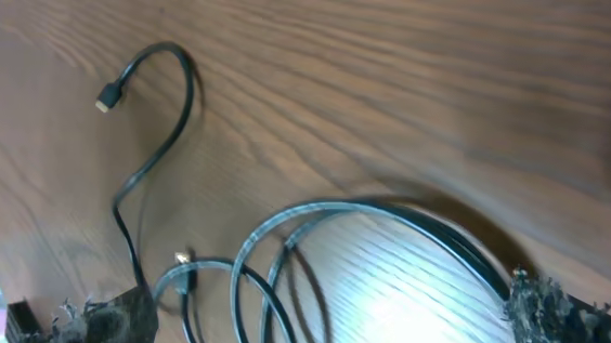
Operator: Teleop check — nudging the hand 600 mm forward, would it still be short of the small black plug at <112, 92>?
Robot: no
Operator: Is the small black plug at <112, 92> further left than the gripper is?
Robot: yes
